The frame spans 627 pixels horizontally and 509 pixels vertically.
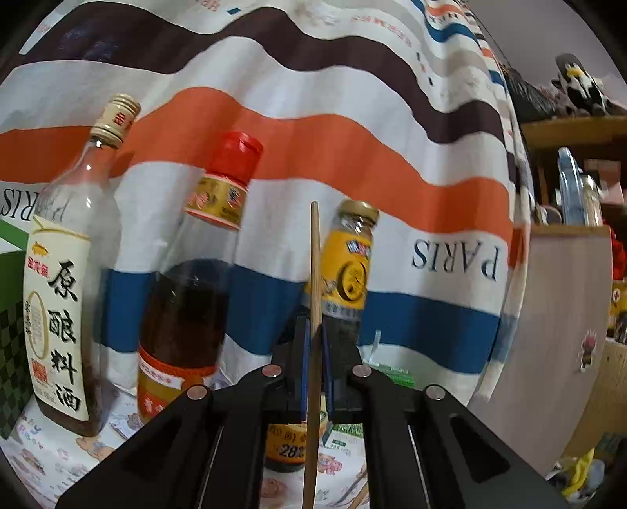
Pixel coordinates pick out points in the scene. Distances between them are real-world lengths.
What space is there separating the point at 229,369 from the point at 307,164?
18.1 cm

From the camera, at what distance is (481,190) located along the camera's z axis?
0.664ft

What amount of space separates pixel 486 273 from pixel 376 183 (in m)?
0.140

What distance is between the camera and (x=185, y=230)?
137mm

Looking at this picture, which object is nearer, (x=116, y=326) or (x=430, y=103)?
(x=116, y=326)

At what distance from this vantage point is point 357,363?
8.6 cm

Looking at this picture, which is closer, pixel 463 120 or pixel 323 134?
pixel 323 134

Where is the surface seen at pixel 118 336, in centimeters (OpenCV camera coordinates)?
(-14.3, 5.5, 12.9)

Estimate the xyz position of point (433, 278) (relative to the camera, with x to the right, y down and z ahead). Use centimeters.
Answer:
(14.1, 2.0, 25.3)

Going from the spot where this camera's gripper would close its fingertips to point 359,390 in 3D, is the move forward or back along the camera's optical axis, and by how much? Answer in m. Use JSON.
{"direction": "back", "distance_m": 0.056}

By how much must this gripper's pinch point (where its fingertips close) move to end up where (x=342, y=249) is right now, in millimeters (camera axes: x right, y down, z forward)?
(22, -43, 42)

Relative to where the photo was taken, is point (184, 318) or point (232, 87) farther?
point (232, 87)

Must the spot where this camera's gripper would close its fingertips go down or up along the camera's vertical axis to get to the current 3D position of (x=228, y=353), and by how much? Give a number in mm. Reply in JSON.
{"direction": "down", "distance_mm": 43}

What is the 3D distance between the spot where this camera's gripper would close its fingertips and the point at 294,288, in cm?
5.2

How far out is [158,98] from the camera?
153 mm

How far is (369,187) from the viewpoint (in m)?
0.205

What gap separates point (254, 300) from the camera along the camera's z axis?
7.04 inches

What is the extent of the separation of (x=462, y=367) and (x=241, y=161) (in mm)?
260

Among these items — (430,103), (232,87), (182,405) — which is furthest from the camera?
(430,103)

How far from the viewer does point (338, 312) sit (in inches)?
6.48

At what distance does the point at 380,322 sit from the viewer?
250 millimetres

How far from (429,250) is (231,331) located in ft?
0.764

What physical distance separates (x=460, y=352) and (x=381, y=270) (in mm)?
119

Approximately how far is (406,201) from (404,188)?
1.5 cm

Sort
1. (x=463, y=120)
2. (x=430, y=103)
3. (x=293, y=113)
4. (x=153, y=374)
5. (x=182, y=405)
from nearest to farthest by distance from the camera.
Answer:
1. (x=182, y=405)
2. (x=153, y=374)
3. (x=293, y=113)
4. (x=463, y=120)
5. (x=430, y=103)

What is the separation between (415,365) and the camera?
9.42 inches

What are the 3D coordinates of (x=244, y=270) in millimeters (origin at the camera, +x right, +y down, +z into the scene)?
(-55, 7, 190)
